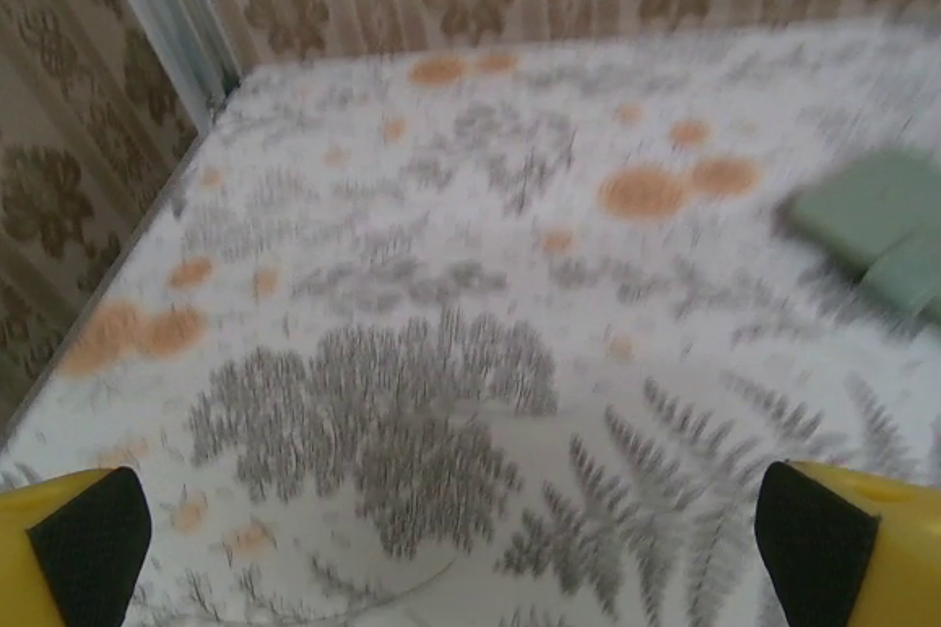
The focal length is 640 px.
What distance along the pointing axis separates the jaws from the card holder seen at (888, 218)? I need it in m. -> ~0.170 meters
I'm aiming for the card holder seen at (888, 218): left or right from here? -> right
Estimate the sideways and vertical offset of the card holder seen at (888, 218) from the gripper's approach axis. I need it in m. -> 0.182 meters right, 0.023 meters down
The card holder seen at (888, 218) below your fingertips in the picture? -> no
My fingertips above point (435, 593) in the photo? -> yes
